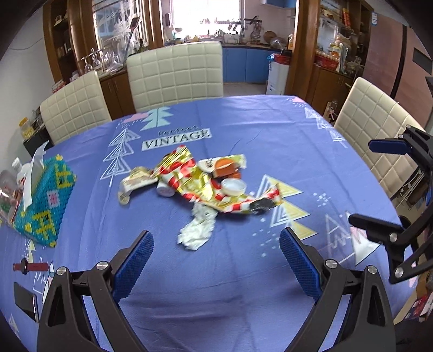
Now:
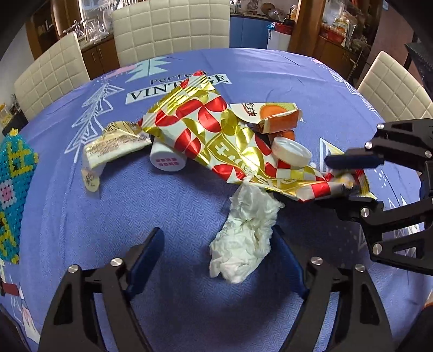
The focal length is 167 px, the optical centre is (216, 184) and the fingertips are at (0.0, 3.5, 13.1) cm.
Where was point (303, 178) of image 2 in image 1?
[237, 201]
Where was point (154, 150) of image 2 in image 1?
[159, 186]
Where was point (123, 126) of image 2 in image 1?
[143, 170]
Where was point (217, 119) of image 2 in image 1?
[189, 171]
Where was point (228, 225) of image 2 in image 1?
[191, 222]
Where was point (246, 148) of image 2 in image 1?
[204, 186]
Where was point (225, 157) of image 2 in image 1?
[192, 190]
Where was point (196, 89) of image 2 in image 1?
[180, 155]
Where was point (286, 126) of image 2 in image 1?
[228, 172]
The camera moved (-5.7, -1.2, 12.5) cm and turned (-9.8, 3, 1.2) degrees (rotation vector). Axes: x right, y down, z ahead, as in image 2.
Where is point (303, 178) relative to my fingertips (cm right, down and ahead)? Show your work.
In image 1: (237, 201)
Lens distortion: too large to triangulate
Depth: about 13.0 cm
Right of the camera: about 7.5 cm
Down from the camera: about -0.5 cm
From the fingertips = (right, down, depth) - fingertips = (7.5, -0.5, 13.0) - (0.0, 3.5, 13.1) = (7.5, -4.0, -0.1) cm
Is that point where the fingertips would close? no
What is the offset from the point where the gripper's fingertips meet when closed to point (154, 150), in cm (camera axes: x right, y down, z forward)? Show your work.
In image 1: (159, 186)
Lens distortion: small
Corrected for the turn = (159, 186) rotated by (9.8, -3, -1.2) degrees = (148, 158)
Parallax in y = 158 - 150 = 8 px, too small to triangulate
Depth: about 11.8 cm
Right of the camera: about -4.7 cm
Down from the camera: about -2.5 cm
From the fingertips = (right, down, depth) - fingertips = (-4.7, -2.5, 11.8) - (0.0, 3.5, 13.1) = (-4.7, -6.0, -1.3) cm
Is that point where the fingertips would close? no
